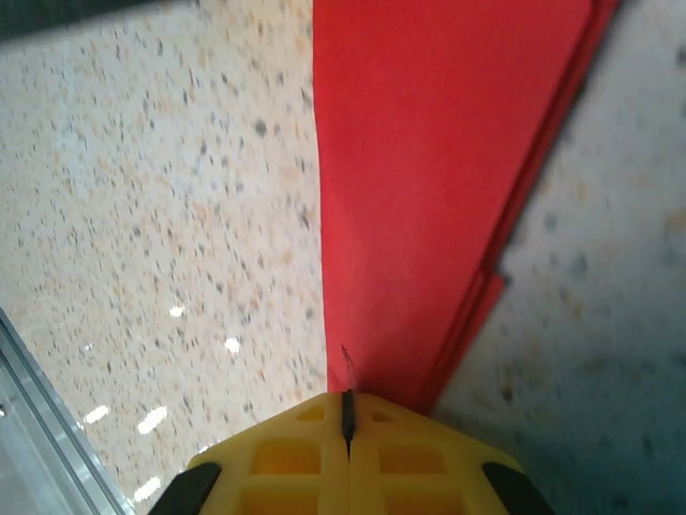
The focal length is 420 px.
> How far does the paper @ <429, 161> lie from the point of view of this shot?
around 7.0 centimeters
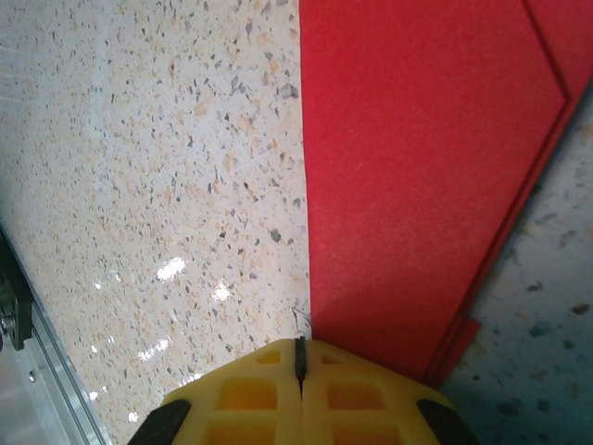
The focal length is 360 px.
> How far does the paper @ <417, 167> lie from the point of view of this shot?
around 6.4 centimeters
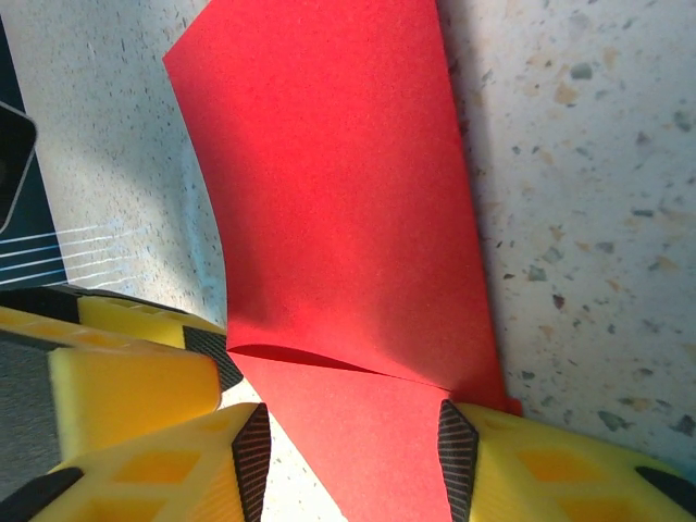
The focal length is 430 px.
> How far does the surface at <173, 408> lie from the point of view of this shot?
around 10.6 centimeters
